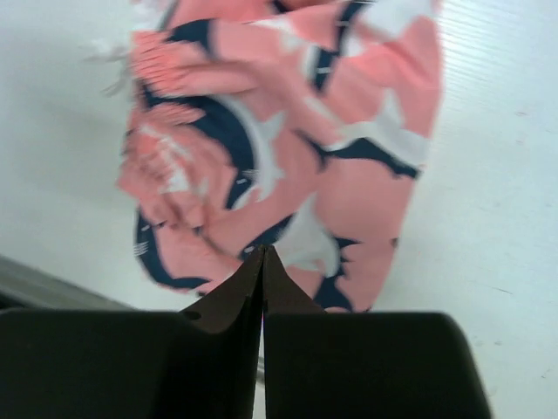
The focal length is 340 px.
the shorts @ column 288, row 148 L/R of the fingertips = Right
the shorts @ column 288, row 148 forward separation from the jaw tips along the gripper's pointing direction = 135 mm
